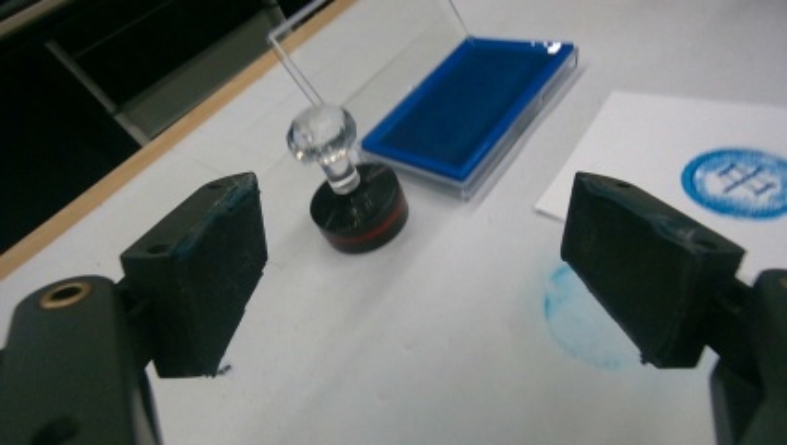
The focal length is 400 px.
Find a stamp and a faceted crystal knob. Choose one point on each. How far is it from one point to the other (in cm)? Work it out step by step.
Stamp: pixel (734, 178), depth: about 18.3 cm
Faceted crystal knob: pixel (320, 136), depth: about 18.5 cm
Offset in the image plane: about 19.1 cm
Depth offset = 18.5 - 18.3 = 0.2 cm
Straight-line distance = sqrt(offset in the image plane^2 + depth offset^2) = sqrt(19.1^2 + 0.2^2) = 19.1 cm
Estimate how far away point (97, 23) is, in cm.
128.3
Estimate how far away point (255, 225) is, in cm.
9.8
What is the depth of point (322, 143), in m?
0.185
